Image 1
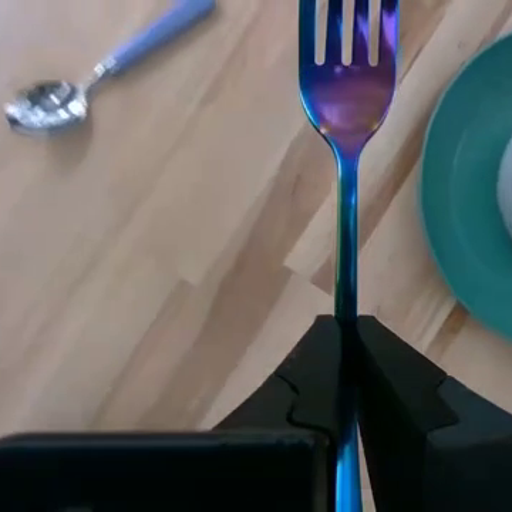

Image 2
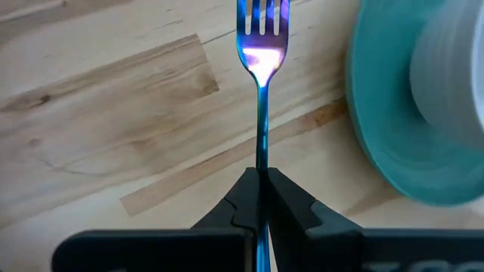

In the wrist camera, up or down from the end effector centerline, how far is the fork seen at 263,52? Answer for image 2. up: 5.4 centimeters
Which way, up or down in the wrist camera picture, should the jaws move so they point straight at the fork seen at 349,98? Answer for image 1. up
